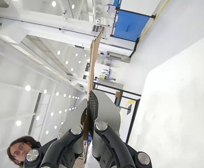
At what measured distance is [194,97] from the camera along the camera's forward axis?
0.377m

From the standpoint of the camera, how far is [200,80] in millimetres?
375

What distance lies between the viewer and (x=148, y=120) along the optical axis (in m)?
0.644

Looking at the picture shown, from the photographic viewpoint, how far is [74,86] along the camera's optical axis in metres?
6.888

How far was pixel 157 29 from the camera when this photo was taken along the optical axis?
3.091 meters

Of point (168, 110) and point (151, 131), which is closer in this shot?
point (168, 110)

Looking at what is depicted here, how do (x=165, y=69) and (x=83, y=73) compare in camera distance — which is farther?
(x=83, y=73)

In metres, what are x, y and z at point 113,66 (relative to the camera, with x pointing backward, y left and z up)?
(-5.835, -0.469, 0.753)

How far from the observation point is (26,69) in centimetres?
414.1

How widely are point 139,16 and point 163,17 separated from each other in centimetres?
93.9

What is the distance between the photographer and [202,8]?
156.4 centimetres

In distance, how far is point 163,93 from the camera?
1.886 feet

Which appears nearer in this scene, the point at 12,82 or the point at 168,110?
the point at 168,110

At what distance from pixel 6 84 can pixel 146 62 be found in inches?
163.07

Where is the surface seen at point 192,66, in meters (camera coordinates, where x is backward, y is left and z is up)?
(-0.433, -0.314, 0.058)

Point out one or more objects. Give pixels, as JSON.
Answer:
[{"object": "cardboard", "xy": [93, 64]}]

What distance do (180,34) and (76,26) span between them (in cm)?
288.9

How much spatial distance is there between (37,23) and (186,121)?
432.2 centimetres
